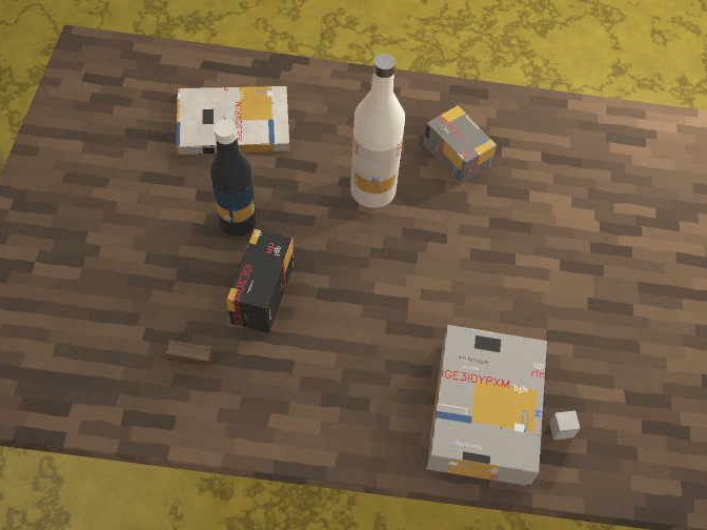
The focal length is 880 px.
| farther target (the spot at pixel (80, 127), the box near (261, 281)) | spot at pixel (80, 127) |
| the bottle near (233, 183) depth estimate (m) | 1.30 |
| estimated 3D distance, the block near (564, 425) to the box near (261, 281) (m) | 0.48 |
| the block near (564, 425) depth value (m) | 1.23 |
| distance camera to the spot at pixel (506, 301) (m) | 1.38 |
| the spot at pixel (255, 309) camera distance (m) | 1.28 |
